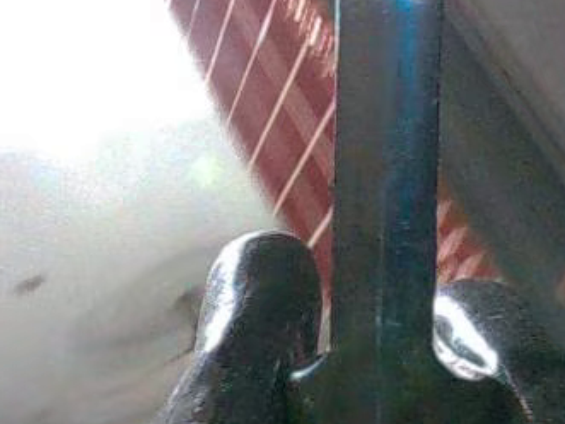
Any dark handle in view?
Yes
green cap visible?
No
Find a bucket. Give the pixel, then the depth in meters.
The camera can't see the bucket from here.
